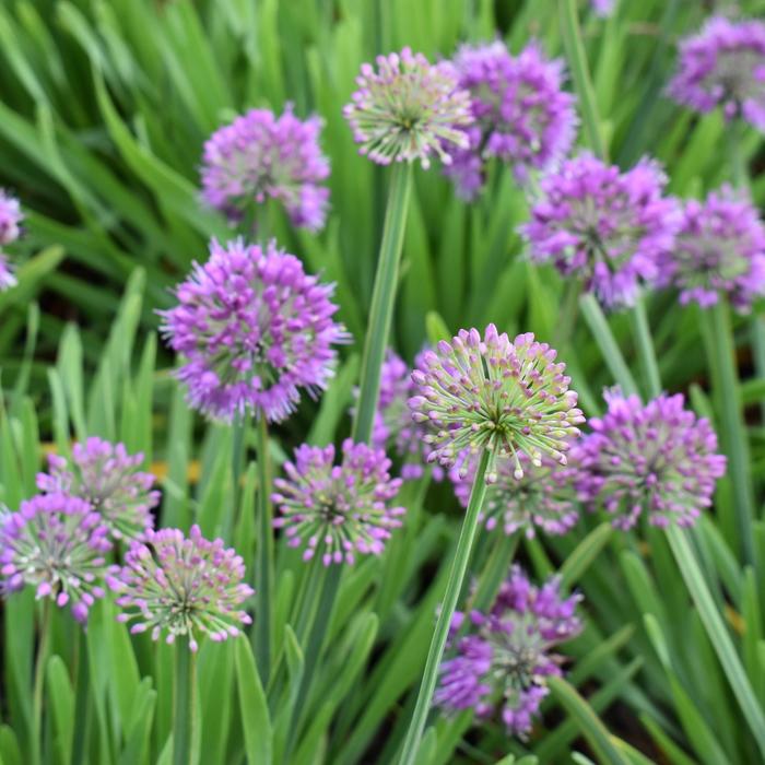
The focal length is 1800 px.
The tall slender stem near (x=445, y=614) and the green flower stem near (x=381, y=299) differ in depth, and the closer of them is the tall slender stem.
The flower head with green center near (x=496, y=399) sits 45 centimetres from the camera.
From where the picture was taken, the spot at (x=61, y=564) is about 55 centimetres away.
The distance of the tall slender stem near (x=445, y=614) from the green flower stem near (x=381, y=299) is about 13 centimetres.
